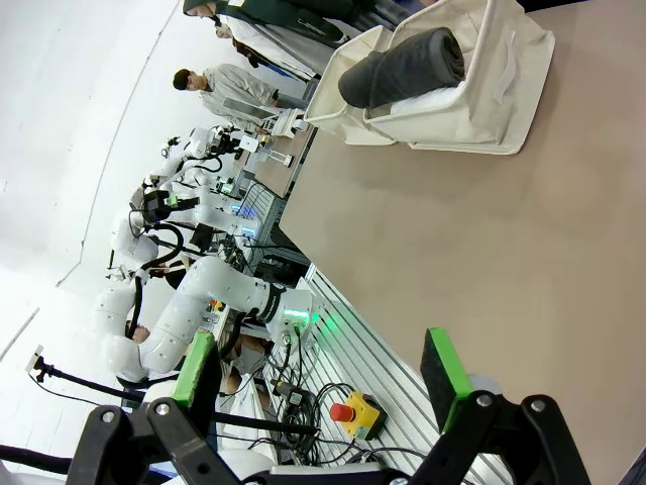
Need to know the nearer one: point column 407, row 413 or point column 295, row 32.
point column 407, row 413
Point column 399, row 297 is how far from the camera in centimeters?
around 57.0 centimetres
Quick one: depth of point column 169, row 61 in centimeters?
around 359.8 centimetres
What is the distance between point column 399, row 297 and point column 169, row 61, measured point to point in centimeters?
around 422.2 centimetres
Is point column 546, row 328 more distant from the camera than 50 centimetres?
no
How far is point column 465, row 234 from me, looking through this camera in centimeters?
around 48.3 centimetres
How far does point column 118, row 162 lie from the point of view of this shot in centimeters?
around 375.1 centimetres
